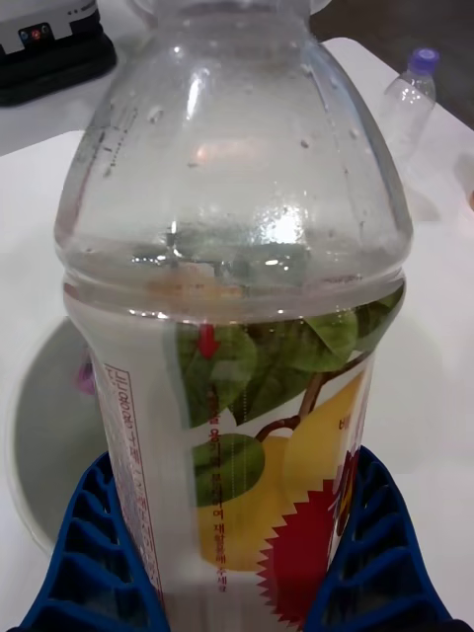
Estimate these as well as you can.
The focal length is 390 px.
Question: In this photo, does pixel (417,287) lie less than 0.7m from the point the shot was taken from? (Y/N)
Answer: Y

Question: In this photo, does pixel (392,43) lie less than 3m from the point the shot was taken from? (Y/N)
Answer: Y

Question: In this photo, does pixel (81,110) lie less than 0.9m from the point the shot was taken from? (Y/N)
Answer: N

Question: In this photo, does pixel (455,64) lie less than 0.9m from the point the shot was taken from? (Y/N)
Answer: N

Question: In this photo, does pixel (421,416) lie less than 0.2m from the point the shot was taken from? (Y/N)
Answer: N

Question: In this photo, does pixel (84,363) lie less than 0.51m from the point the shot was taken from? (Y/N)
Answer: Y

